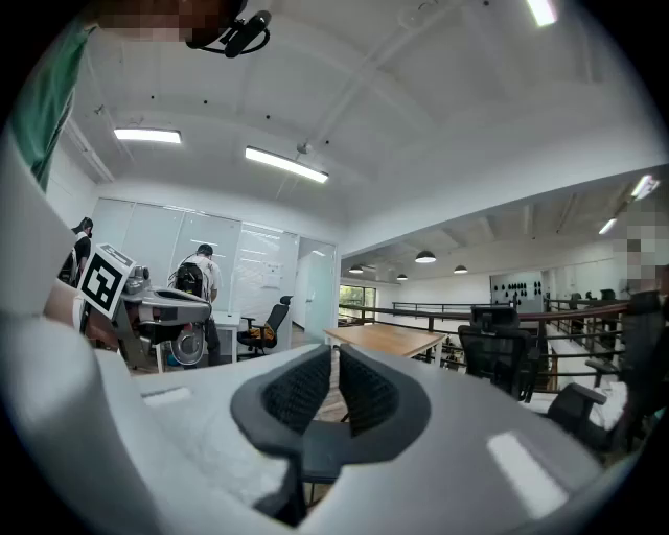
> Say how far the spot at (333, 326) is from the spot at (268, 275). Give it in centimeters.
183.2 cm.
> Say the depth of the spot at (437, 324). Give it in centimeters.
619.1 cm.
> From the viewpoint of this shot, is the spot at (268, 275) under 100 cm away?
No.
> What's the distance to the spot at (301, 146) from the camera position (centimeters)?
162.8 cm.
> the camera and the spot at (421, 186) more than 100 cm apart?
Yes.
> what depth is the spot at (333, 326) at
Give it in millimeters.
3455 mm.
